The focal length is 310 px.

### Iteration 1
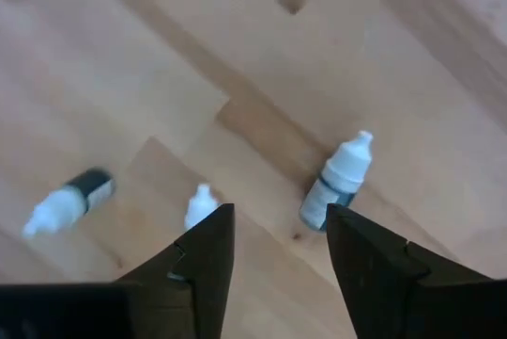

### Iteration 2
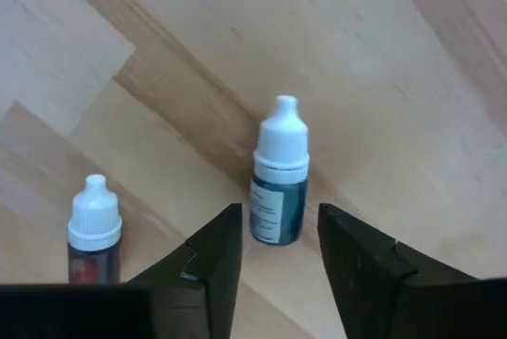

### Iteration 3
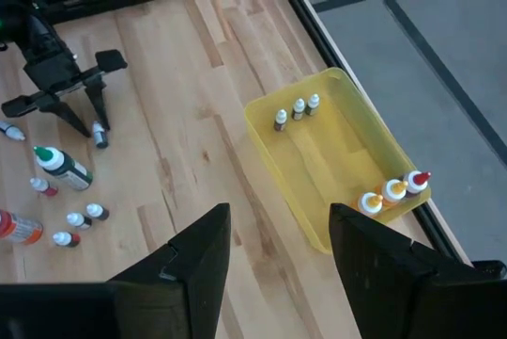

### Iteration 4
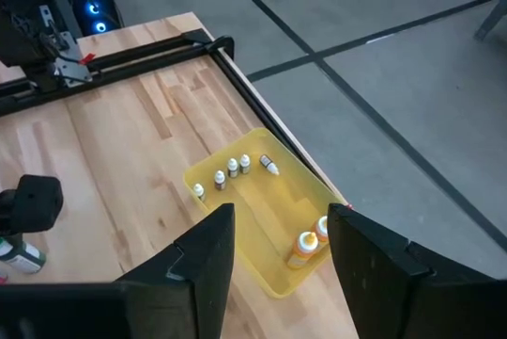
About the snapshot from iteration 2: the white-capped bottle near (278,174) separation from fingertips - 2.4 cm.
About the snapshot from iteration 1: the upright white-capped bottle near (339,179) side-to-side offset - 2.5 cm right.
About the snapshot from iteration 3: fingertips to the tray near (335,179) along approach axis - 37.0 cm.
